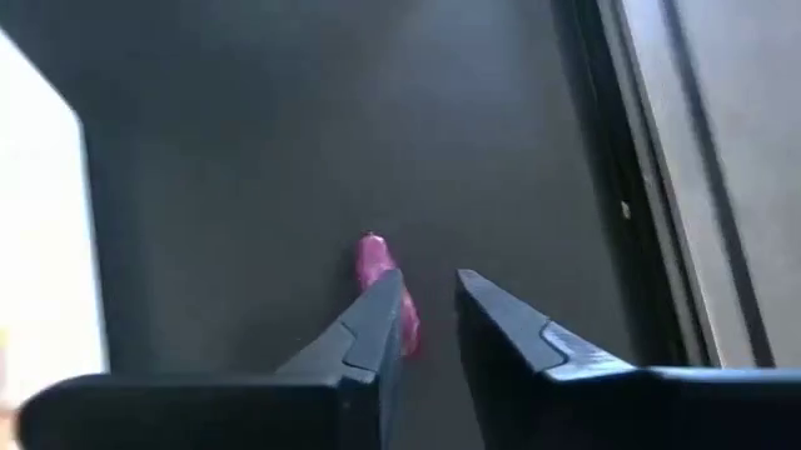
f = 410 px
(1) Is the gripper pointing at the small purple vegetable near (374, 258) tightly enough, meaning within 5 cm? Answer yes or no.
Solution: yes
(2) I need the approach-axis distance from the fingertips to the small purple vegetable near (374, 258). Report lengths in cm.
Solution: 8.6
